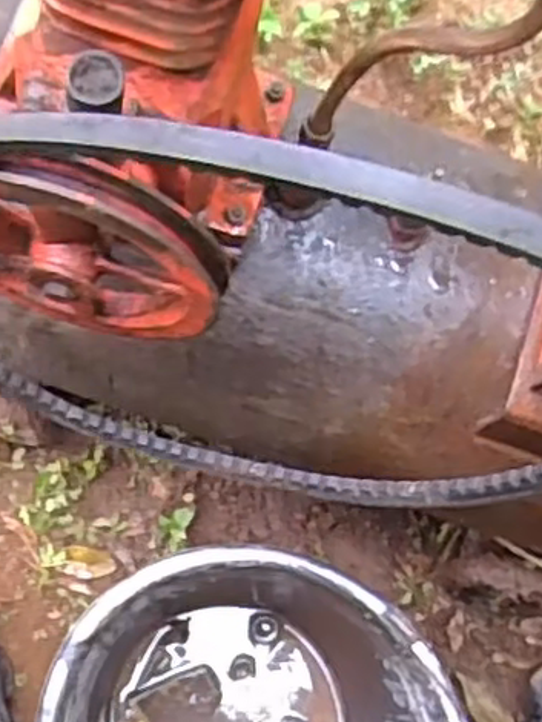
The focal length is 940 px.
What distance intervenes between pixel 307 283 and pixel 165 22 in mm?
206

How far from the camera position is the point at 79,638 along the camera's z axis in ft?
1.828

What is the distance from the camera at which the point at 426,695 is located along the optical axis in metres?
0.587

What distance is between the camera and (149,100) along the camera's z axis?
0.439 m

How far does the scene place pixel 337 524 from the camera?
0.815 m

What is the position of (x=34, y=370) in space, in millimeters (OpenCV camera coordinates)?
(-156, 7, 616)

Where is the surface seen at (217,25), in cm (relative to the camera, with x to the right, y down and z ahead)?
(-2.3, -12.9, 39.9)

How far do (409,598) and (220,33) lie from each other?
0.533 meters

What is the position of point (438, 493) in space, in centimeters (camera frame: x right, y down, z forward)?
(8.9, 7.3, 51.8)

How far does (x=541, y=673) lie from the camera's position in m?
0.789

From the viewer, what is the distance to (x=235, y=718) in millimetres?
739

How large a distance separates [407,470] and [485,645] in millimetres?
279

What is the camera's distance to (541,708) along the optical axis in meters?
0.768

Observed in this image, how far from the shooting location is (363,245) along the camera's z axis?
1.880ft

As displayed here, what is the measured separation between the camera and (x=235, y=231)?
0.533 meters

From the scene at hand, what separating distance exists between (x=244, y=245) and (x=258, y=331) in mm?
52
